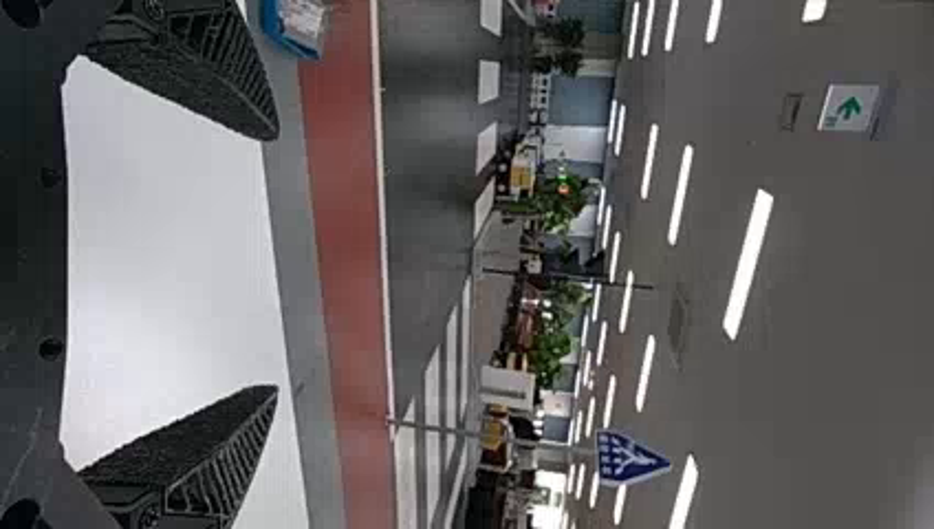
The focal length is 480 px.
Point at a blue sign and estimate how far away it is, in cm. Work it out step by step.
Position in the image: (631, 463)
Endpoints: (598, 457), (664, 457)
Apparent span = 664 - 598 = 66 px
True span ≈ 43.8 cm
Distance from the camera = focal length * true span / apparent span = 480 * 43.8 / 66 = 318.5 cm
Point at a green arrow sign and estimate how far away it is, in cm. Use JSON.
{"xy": [851, 109], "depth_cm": 243.1}
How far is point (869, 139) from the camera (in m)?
2.53
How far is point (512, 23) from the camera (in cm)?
890.9
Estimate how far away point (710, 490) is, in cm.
429.4
